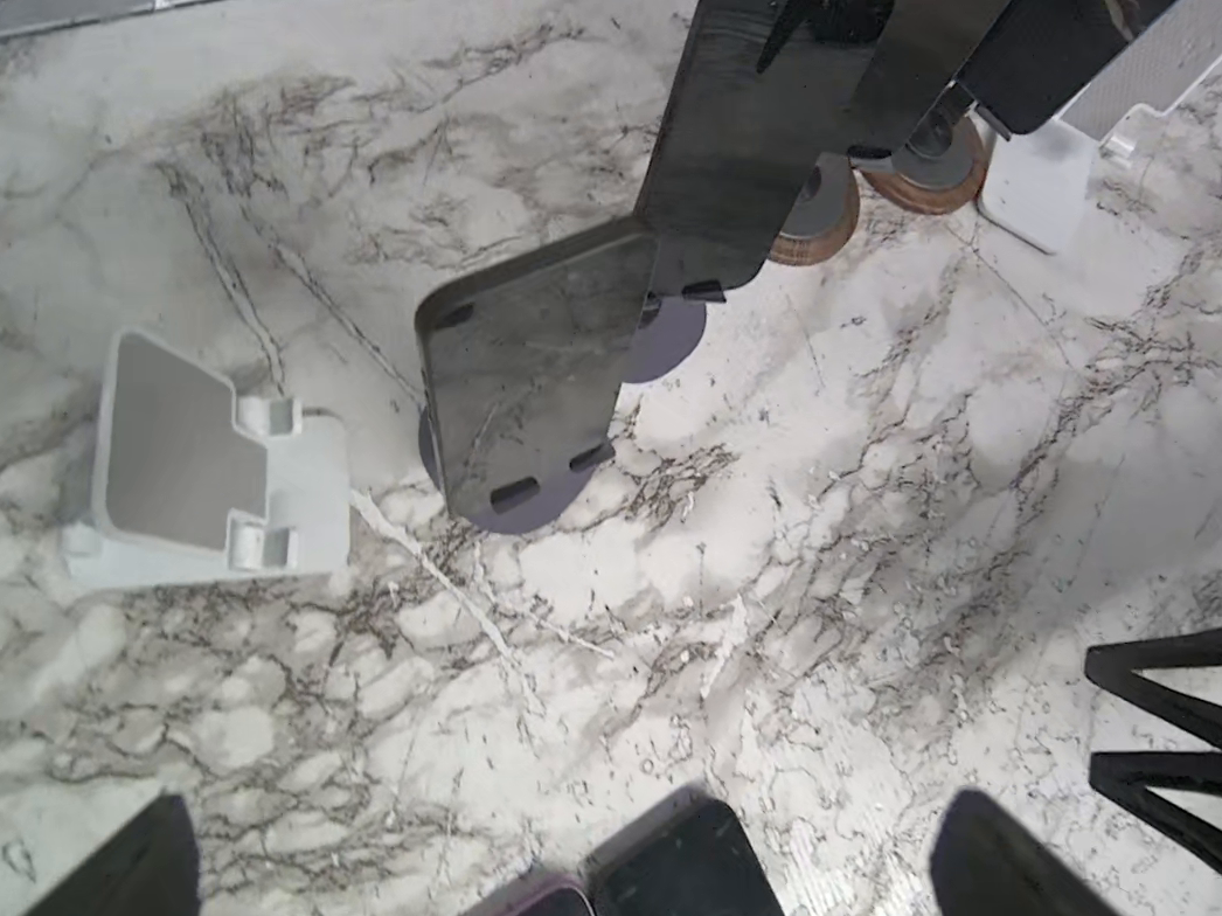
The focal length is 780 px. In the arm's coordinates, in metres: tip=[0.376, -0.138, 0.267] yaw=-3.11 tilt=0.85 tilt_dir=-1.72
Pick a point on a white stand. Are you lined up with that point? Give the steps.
White stand: at (222, 478)
Spot straight below the gripper: (432, 757)
Offset right in the image ≈ -0.085 m
Offset up in the image ≈ 0.092 m
Image right, in the arm's axes = (cos(yaw), sin(yaw)) = (cos(-3.11), sin(-3.11)) = (-1.000, -0.032)
Image up, in the arm's axes = (-sin(yaw), cos(yaw)) = (0.032, -1.000)
Move = offset right × image right + offset up × image up = -0.085 × (-1.000, -0.032) + 0.092 × (0.032, -1.000) = (0.088, -0.089) m
Target = tip + move = (0.376, -0.138) + (0.088, -0.089) = (0.464, -0.227) m
Distance to move = √(0.088² + (-0.089)²) = 0.125 m
Lined up (within 0.02 m)? 0.125 ≥ 0.02, so no
